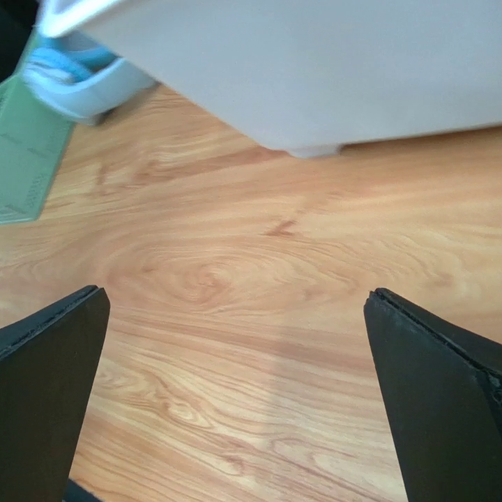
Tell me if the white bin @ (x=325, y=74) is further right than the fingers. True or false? true
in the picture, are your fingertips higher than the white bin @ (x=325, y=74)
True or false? false
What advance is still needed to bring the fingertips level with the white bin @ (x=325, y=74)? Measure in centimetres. 10.4 centimetres
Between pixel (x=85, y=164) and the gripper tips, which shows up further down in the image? the gripper tips
